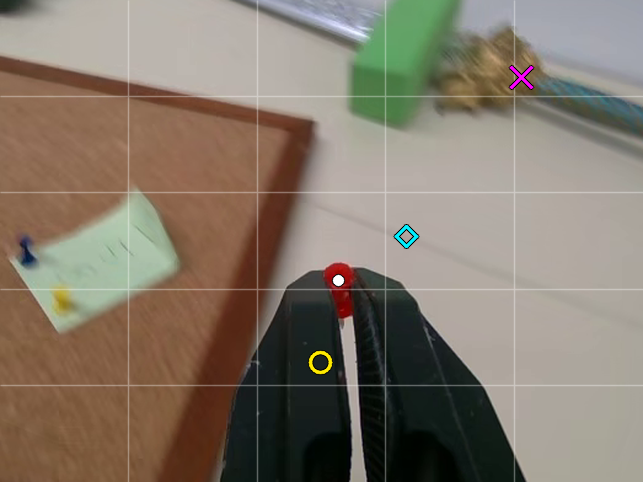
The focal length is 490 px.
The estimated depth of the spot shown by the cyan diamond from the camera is 289 millimeters.
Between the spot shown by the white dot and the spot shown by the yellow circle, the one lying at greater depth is the spot shown by the white dot.
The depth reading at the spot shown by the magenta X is 369 millimeters.
